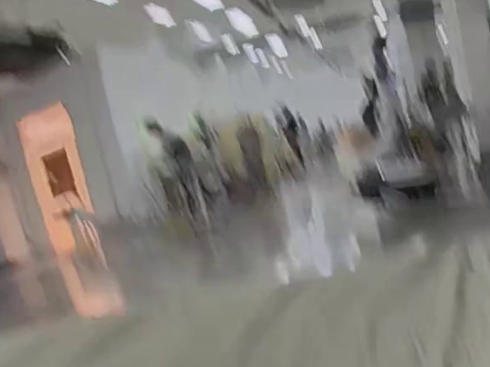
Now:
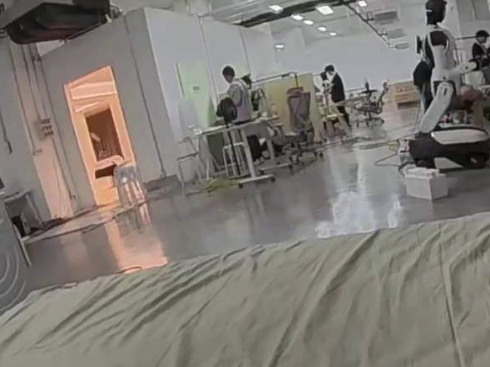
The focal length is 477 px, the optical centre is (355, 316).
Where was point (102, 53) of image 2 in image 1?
[57, 92]
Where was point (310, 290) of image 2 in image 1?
[233, 335]
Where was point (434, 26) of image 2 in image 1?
[378, 60]
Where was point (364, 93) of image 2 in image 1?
[318, 131]
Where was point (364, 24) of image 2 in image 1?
[318, 61]
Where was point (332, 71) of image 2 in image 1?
[286, 110]
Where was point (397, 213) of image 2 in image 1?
[353, 251]
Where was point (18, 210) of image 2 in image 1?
out of view
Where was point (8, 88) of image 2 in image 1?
out of view
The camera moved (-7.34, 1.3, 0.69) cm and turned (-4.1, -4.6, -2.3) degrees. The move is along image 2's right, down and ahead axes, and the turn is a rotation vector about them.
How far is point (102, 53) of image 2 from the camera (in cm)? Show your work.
Same point in image 1: (57, 92)
Lens distortion: too large to triangulate
Estimated depth ≈ 618.4 cm
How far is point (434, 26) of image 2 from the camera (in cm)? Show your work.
Same point in image 1: (378, 60)
Lens distortion: too large to triangulate
Estimated depth ≈ 357.3 cm
